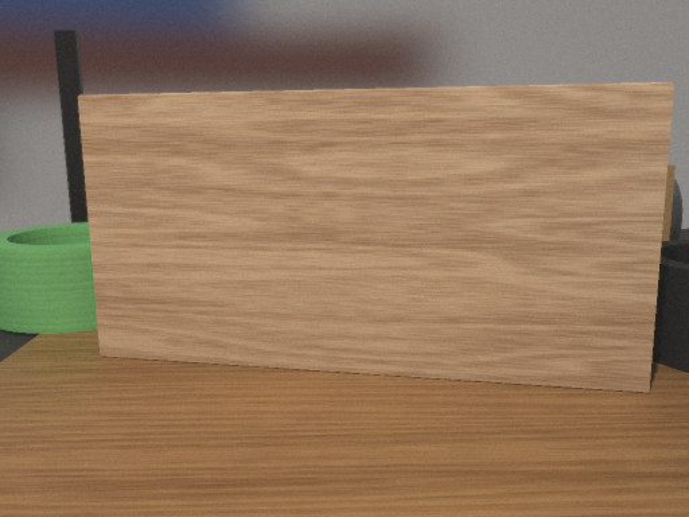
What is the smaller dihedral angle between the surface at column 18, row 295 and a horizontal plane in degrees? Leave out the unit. 90
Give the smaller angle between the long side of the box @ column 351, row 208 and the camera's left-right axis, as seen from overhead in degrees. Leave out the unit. 12
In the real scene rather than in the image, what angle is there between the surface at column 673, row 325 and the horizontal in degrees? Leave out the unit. 90
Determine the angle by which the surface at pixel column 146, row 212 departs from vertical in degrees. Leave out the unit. 0
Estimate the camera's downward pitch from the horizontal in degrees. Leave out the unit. 11
